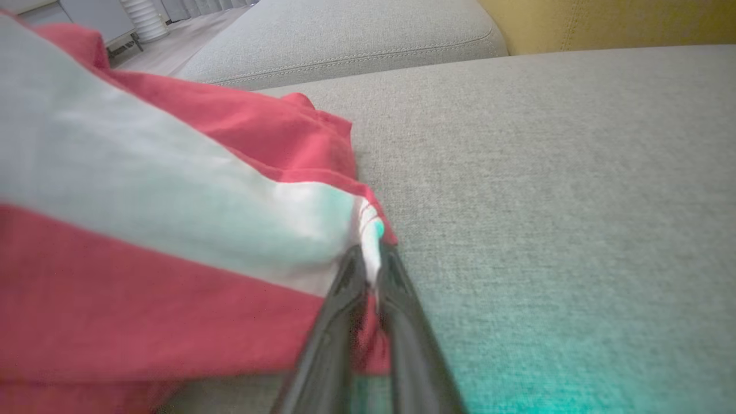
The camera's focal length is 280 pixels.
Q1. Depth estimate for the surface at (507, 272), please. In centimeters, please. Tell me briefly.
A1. Looks like 9.1 centimetres.

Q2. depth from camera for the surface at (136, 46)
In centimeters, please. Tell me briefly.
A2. Roughly 251.5 centimetres.

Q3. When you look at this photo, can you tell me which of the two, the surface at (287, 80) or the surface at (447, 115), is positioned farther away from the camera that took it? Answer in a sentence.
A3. It would be the surface at (287, 80).

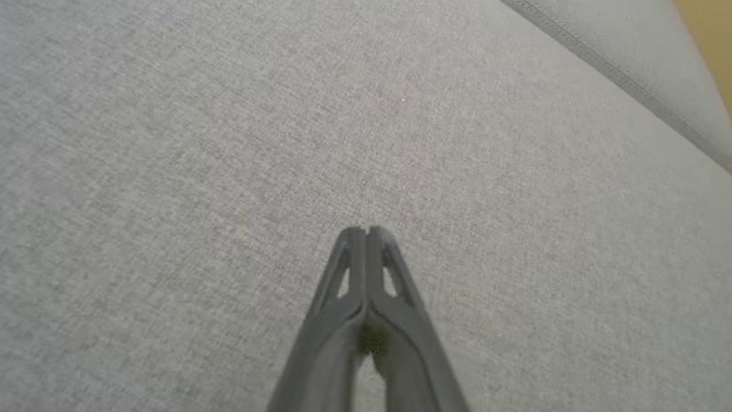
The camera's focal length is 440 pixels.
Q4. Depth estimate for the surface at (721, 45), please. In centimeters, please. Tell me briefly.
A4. Looks like 83.3 centimetres.

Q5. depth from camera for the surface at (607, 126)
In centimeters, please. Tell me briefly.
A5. Roughly 29.7 centimetres.

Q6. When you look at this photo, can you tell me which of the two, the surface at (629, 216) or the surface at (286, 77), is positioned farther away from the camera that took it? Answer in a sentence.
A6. It would be the surface at (629, 216).

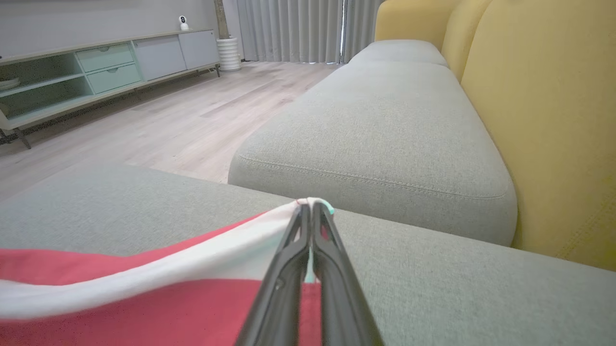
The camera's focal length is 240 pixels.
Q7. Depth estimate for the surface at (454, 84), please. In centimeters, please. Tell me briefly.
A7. Looks like 84.2 centimetres.

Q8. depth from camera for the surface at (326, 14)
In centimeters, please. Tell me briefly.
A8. Roughly 298.1 centimetres.

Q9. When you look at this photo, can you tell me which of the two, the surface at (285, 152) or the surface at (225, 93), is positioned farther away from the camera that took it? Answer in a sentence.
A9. It would be the surface at (225, 93).

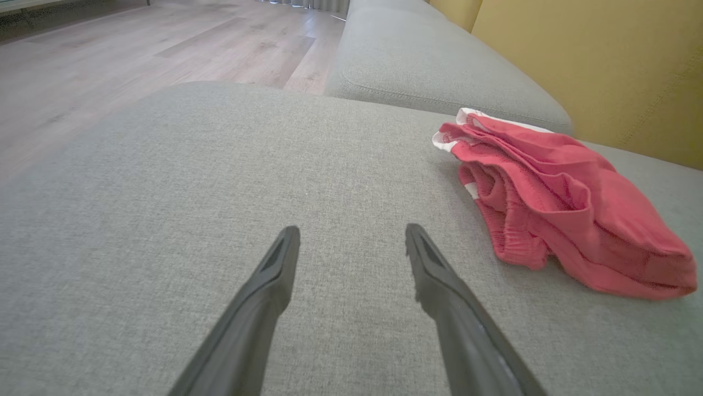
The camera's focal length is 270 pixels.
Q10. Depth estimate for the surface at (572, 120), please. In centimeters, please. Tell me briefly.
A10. Looks like 63.4 centimetres.

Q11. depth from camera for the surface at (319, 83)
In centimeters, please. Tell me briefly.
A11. Roughly 138.2 centimetres.

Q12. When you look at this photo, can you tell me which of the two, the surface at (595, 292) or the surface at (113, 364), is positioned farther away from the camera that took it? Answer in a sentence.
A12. It would be the surface at (595, 292).

